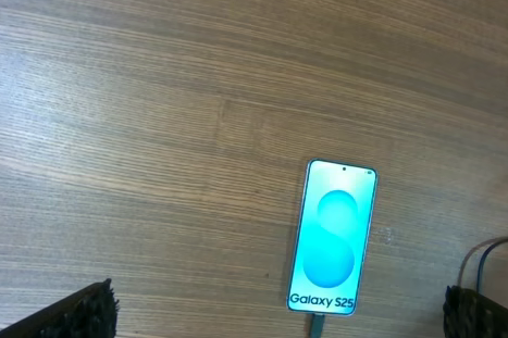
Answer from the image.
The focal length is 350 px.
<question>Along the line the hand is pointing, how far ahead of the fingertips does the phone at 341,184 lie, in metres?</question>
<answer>0.232 metres.</answer>
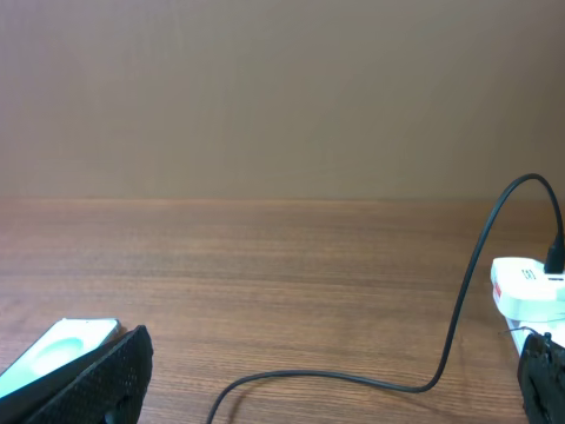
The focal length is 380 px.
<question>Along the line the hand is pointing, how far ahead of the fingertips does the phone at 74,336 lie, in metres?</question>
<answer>0.204 metres.</answer>
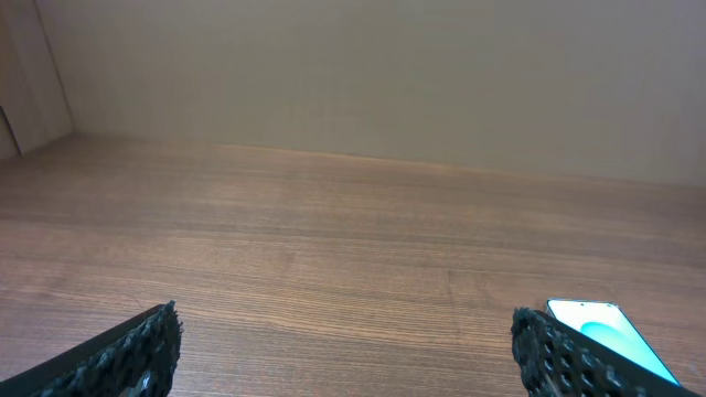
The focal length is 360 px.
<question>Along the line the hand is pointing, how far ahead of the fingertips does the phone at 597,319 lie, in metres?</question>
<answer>0.173 metres.</answer>
